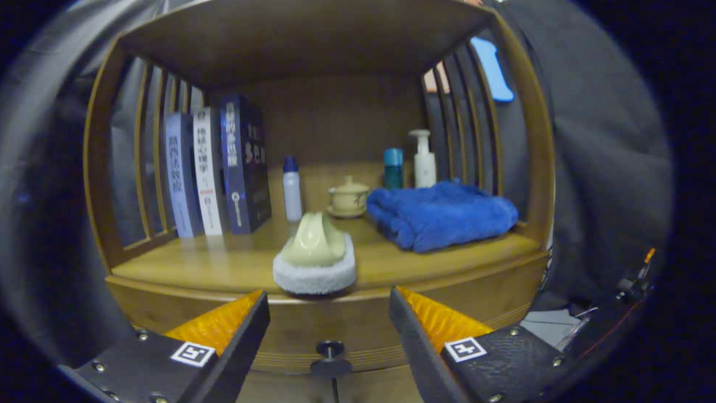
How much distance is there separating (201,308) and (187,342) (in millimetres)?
144

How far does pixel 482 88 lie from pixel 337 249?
14.15 inches

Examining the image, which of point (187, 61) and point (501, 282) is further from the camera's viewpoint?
point (187, 61)

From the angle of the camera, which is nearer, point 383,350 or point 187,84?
point 383,350

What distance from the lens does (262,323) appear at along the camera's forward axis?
114mm

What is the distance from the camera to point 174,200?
13.11 inches

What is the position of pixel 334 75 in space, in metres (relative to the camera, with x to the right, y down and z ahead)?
(-0.048, -0.355, 0.510)

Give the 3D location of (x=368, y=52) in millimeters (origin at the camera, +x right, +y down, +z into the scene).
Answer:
(33, -349, 398)

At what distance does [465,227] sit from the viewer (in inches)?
10.12

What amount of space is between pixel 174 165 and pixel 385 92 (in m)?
0.508

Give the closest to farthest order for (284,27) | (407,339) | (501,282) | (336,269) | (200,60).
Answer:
(407,339)
(336,269)
(501,282)
(284,27)
(200,60)

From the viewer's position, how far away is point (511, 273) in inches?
8.51

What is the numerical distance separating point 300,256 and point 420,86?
559mm

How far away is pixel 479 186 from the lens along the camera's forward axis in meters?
0.378

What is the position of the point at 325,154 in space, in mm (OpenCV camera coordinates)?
(-73, -126, 541)

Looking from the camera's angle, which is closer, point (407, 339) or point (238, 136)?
point (407, 339)

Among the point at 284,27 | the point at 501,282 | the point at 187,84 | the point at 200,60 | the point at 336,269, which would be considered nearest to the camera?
the point at 336,269

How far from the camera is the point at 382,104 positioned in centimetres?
54.3

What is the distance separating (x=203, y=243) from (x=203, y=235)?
5.4 centimetres

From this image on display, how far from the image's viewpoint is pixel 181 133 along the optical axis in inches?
12.56

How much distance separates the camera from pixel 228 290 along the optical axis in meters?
0.182

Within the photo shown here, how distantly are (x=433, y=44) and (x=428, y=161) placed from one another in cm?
28.5

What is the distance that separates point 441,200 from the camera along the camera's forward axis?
1.060 ft
